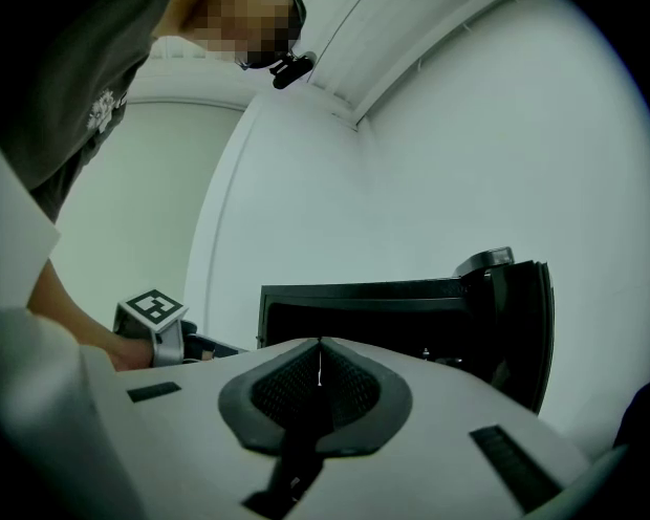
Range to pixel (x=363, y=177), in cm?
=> 118.6 cm.
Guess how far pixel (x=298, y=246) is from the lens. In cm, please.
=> 80.2 cm.
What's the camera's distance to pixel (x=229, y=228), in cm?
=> 66.6 cm.
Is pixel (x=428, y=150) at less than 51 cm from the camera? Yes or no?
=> No.
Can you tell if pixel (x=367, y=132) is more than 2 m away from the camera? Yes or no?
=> No.
